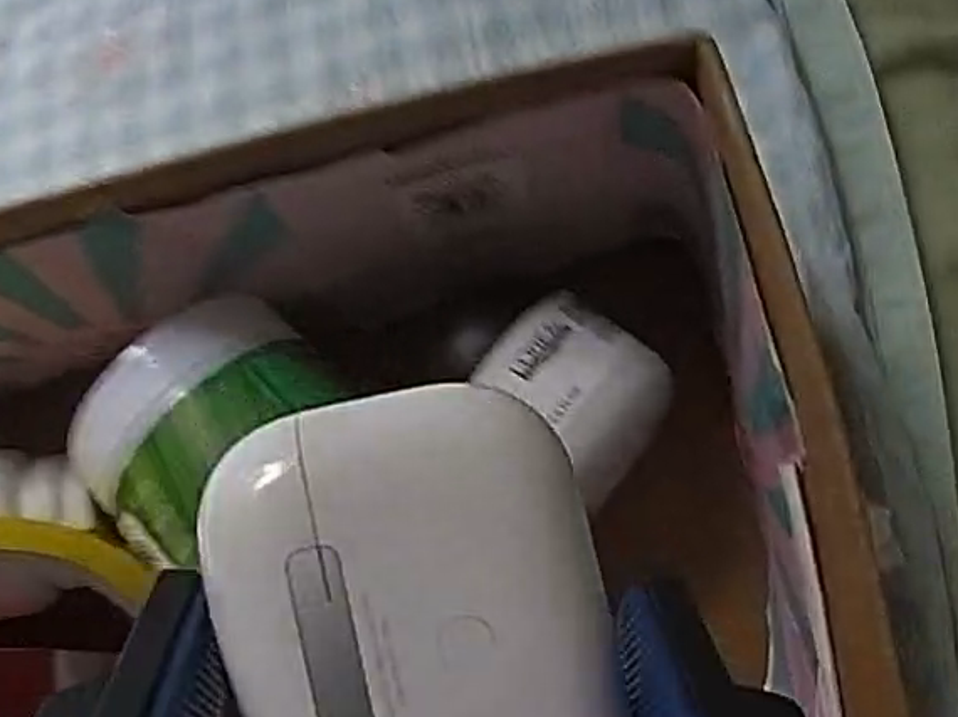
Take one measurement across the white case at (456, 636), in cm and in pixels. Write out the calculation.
Real size: about 4.0 cm
Edges: (231, 684), (606, 605)
Size in the image = sqrt((606 - 231)^2 + (684 - 605)^2) = 383 px
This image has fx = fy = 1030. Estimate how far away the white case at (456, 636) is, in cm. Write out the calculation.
Depth = focal length * real size / size in the image = 1030 * 4.0 / 383 = 10.8 cm
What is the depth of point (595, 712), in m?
0.101
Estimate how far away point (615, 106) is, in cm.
20.4
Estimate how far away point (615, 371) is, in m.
0.225
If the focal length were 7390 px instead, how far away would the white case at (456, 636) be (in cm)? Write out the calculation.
Depth = focal length * real size / size in the image = 7390 * 4.0 / 383 = 77.2 cm
